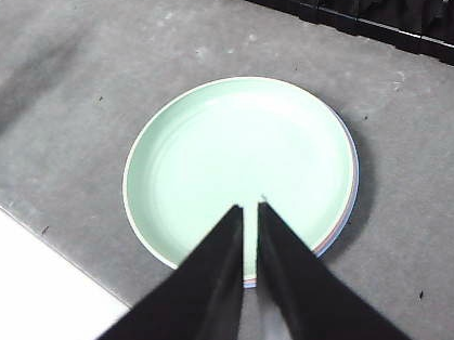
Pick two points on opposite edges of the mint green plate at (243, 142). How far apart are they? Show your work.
Physical span ≈ 20.5 cm
Opposite edges: (134, 229), (346, 129)
Span in pixels = sqrt((346 - 134)^2 + (229 - 129)^2) = 234 px
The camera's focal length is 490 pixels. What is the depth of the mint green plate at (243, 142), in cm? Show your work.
Depth = focal length * physical span / span in pixels = 490 * 20.5 / 234 = 42.9 cm
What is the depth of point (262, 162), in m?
0.456
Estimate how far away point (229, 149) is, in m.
0.472
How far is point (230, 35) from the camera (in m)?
0.573
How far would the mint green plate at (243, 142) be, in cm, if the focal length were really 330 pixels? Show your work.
Depth = focal length * physical span / span in pixels = 330 * 20.5 / 234 = 28.9 cm
